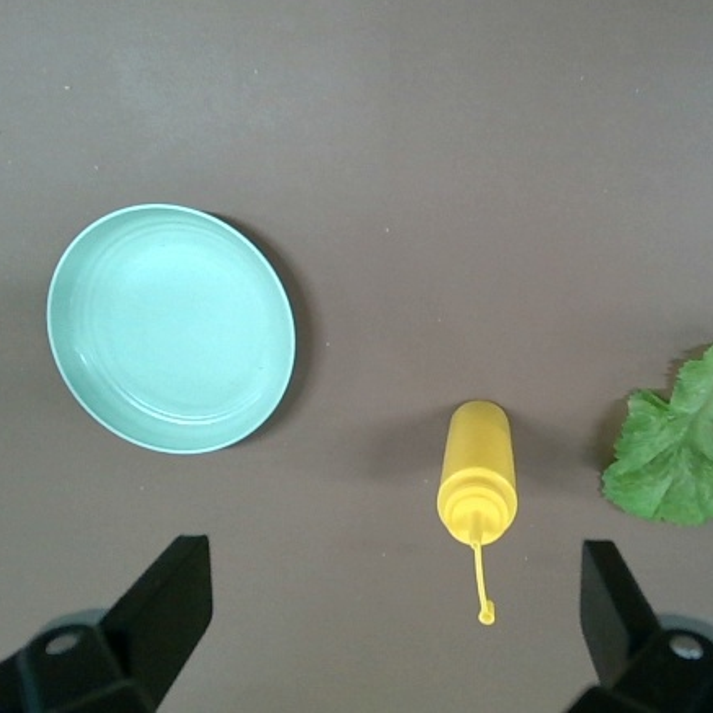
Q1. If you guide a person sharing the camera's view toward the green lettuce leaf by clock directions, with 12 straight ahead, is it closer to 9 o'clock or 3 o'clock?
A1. 3 o'clock

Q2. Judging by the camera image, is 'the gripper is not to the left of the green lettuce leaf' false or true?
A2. false

